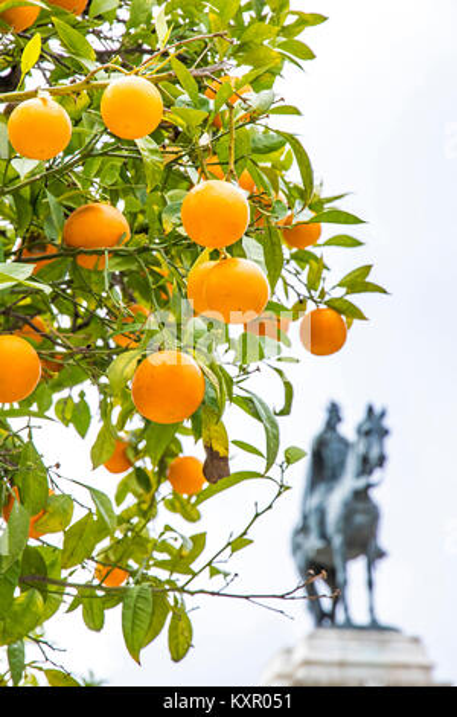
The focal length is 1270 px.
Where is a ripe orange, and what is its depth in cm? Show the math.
Position in the image: (168, 386)
Edges: (140, 412), (194, 360)
Apparent size = sqrt((194 - 140)**2 + (412 - 360)**2) = 75 px
Actual size ~ 7.4 cm
Depth = focal length * actual size / apparent size = 1270 * 7.4 / 75 = 125.3 cm
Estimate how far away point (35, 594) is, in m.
1.383
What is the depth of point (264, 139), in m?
1.356
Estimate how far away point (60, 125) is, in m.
1.258
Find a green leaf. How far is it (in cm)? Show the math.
Position in the image: (268, 429)
Edges: (255, 394), (273, 462)
Apparent size = sqrt((273 - 255)**2 + (462 - 394)**2) = 70 px
Actual size ~ 7.6 cm
Depth = focal length * actual size / apparent size = 1270 * 7.6 / 70 = 137.9 cm
